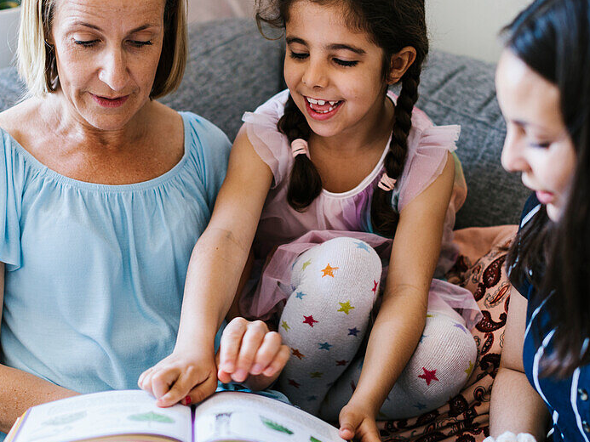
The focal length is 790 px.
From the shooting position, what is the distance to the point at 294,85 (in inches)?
51.4

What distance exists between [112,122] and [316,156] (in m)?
0.40

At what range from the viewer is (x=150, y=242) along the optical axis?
4.08 feet

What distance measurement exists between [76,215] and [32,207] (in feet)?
0.21

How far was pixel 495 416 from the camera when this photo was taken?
106 centimetres

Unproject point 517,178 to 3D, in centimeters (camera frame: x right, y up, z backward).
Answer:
(45, 9, -159)

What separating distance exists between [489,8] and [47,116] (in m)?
1.20

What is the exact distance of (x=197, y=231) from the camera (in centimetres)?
130

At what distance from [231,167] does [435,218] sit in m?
0.36

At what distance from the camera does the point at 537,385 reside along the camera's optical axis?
3.16ft

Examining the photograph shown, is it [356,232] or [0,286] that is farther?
[356,232]

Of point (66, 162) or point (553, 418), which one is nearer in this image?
point (553, 418)

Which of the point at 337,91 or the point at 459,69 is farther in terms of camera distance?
the point at 459,69

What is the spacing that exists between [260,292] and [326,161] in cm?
27

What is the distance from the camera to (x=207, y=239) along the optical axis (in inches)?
48.3

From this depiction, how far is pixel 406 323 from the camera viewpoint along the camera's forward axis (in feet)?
3.97

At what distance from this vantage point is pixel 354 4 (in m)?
1.23

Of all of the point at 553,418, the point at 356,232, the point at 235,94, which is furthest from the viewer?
the point at 235,94

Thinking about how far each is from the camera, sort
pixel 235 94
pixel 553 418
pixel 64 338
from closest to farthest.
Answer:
pixel 553 418, pixel 64 338, pixel 235 94

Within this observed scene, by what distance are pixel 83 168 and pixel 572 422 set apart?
2.59 ft

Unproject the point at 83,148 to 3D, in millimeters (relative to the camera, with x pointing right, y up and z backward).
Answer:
(-335, 116, -1243)

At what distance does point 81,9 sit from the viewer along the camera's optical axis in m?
1.09

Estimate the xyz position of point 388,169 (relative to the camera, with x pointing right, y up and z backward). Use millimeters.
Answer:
(163, 90, -1365)
